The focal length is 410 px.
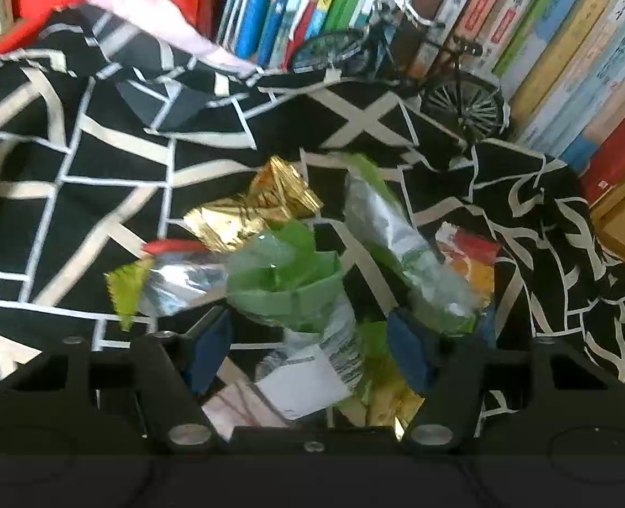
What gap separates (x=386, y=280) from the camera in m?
0.23

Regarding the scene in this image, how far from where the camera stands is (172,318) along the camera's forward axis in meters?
0.19

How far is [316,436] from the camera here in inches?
2.54

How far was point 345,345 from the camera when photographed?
15.7cm

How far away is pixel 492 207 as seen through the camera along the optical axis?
0.943 ft

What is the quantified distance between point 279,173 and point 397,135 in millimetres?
90

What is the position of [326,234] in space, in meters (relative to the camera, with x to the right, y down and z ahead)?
(0.008, -0.011, 0.236)

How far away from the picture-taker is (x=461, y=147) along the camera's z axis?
27.0 cm

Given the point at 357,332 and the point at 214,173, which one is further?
the point at 214,173

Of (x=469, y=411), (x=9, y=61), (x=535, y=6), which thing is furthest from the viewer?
(x=535, y=6)

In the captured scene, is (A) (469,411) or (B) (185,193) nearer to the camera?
(A) (469,411)

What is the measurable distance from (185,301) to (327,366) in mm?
82

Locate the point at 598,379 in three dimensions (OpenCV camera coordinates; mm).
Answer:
(61, 28, 70)

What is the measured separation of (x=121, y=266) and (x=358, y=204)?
124mm

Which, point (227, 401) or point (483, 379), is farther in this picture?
point (227, 401)

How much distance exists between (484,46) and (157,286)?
280 millimetres

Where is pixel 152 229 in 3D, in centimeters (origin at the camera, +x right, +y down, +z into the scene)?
(-8.7, -1.2, 21.3)

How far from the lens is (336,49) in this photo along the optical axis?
0.27m

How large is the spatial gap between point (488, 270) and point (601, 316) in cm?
14.6

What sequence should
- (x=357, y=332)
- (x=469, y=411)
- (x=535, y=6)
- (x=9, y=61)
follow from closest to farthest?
(x=469, y=411), (x=357, y=332), (x=9, y=61), (x=535, y=6)

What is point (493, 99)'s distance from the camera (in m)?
0.27

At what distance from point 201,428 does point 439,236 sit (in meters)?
0.19

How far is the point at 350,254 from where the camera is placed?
0.23 m
